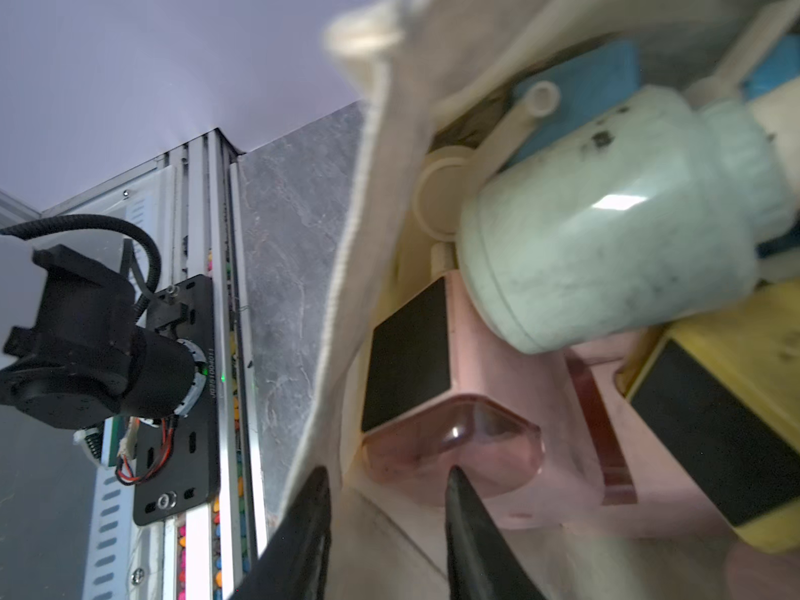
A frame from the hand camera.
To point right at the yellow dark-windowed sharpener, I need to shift 83mm to the right and 37mm up.
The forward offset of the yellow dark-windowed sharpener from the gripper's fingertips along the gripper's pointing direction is 6mm.
